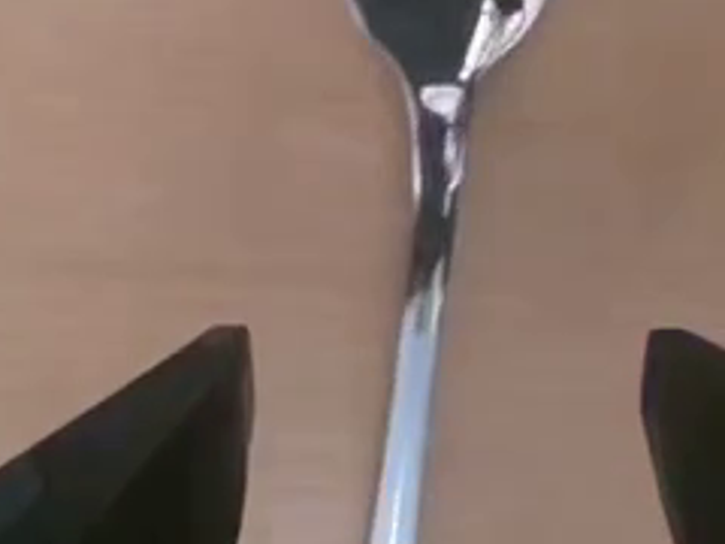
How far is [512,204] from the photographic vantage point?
0.372 ft

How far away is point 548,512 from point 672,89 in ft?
0.187

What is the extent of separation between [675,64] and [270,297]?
54mm

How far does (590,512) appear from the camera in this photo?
129 millimetres

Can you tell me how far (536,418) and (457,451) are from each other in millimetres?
11

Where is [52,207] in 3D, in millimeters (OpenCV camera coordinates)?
(-37, -8, 117)

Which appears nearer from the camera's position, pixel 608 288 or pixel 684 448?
pixel 684 448

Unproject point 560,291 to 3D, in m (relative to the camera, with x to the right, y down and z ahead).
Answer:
(0.024, 0.002, 0.117)

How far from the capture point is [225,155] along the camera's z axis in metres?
0.113

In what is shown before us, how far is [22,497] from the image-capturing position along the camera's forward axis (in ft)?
0.216

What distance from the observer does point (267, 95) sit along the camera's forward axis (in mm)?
110

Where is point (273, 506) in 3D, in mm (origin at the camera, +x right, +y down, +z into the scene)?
(-12, 31, 132)

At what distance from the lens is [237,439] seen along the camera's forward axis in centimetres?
9.1

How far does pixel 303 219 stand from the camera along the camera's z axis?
0.116 m

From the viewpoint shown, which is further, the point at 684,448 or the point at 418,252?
the point at 418,252

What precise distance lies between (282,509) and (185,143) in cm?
5.1

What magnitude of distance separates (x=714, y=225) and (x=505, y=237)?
24mm

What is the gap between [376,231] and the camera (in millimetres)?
116

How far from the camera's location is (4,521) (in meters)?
0.063

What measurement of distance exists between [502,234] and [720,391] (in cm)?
3.5
